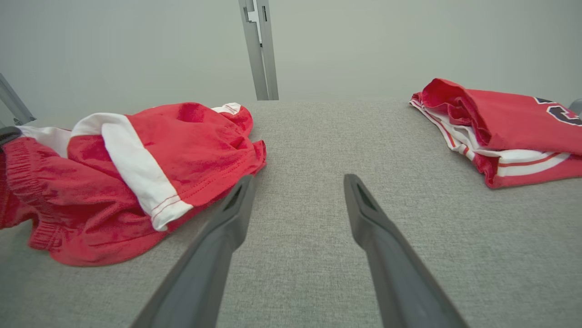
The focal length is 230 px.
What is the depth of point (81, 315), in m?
0.15
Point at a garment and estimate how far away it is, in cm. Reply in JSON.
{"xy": [107, 181], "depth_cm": 17.2}
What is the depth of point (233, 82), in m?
0.73
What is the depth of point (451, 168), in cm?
23.3
